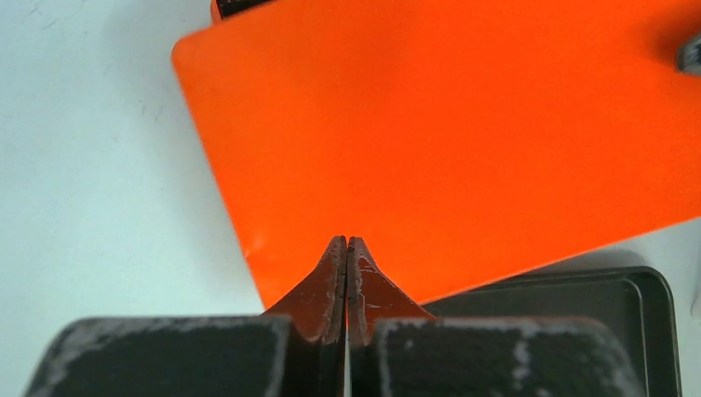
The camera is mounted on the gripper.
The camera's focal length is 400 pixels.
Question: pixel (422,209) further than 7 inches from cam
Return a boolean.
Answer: true

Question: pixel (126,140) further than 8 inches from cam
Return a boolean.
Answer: true

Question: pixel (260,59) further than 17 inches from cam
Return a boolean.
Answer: false

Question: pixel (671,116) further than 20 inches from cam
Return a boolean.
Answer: false

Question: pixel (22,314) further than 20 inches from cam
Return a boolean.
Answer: false

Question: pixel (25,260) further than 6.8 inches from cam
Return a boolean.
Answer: true

